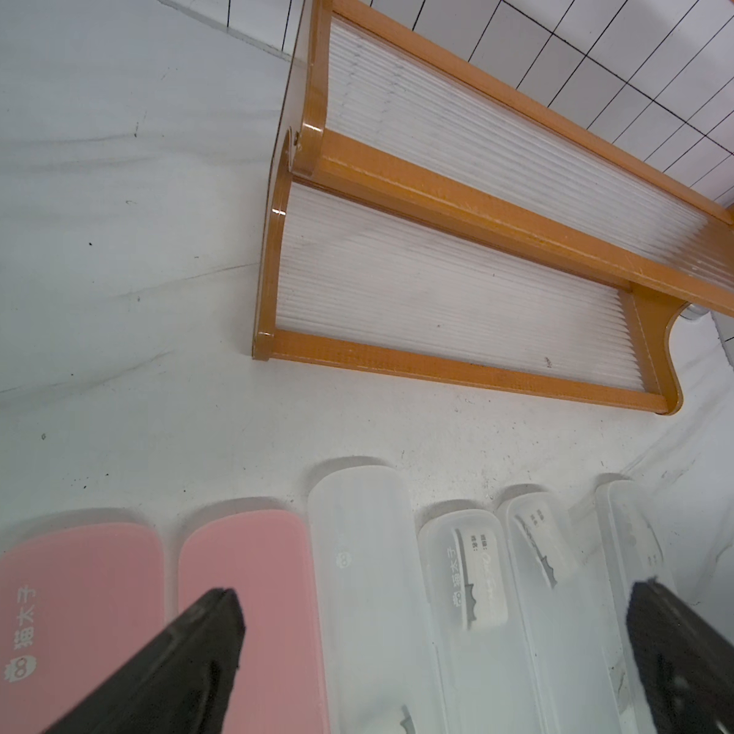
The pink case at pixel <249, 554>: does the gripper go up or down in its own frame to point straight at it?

It's down in the gripper's frame.

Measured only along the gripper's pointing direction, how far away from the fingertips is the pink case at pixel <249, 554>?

That'd be 11.6 centimetres.

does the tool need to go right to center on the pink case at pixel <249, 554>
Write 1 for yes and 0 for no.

0

